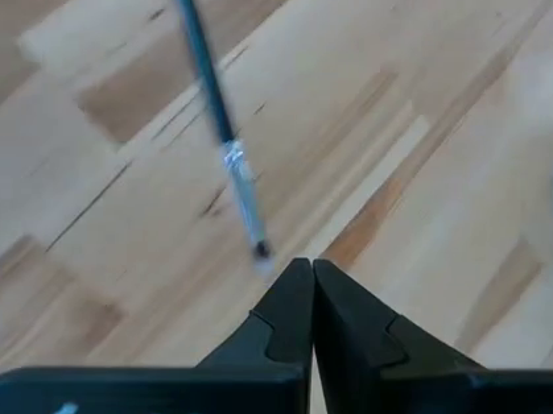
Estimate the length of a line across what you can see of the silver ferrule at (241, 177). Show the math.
Real span ≈ 4.1 cm
Endpoints: (229, 141), (262, 240)
Span in the image = sqrt((262 - 229)^2 + (240 - 141)^2) = 104 px
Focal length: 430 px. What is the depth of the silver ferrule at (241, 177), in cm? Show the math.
Depth = focal length * real span / span in the image = 430 * 4.1 / 104 = 17.0 cm
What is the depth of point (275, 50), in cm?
16.7
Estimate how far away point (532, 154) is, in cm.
24.2
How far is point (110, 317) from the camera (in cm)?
15.2
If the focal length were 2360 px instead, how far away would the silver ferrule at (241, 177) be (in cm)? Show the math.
Depth = focal length * real span / span in the image = 2360 * 4.1 / 104 = 93.0 cm
